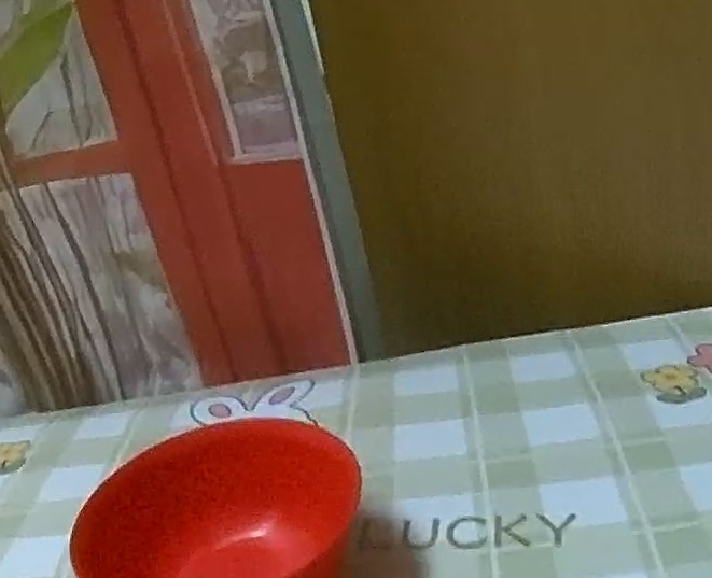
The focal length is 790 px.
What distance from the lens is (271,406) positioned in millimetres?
465

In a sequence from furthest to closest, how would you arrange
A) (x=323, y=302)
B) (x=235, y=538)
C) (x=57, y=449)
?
1. (x=323, y=302)
2. (x=57, y=449)
3. (x=235, y=538)

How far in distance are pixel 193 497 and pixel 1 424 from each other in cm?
24.2

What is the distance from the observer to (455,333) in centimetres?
55.0

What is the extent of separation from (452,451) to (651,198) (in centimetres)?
22.3

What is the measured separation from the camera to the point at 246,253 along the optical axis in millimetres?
504

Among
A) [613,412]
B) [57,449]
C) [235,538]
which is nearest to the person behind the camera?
[235,538]

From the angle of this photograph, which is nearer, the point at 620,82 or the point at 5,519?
the point at 5,519

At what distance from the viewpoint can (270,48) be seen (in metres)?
0.452

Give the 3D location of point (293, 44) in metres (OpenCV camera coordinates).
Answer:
(-0.033, -0.145, 0.463)

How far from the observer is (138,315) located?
53.0cm

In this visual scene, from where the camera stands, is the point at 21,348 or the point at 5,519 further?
the point at 21,348

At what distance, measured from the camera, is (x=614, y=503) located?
1.099 feet

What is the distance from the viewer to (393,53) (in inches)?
19.04

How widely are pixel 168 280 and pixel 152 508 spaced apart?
0.205 meters

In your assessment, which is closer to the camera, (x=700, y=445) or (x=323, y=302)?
(x=700, y=445)

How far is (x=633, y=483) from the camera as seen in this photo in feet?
1.130

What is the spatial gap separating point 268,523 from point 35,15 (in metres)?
0.322

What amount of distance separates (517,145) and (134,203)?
238mm

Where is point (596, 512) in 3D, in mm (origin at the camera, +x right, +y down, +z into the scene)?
(105, 92, 331)

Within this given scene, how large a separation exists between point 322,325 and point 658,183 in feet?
0.769

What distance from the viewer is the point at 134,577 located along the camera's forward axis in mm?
317

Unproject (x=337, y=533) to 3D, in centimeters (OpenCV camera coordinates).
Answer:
(-0.6, 8.5, 27.6)
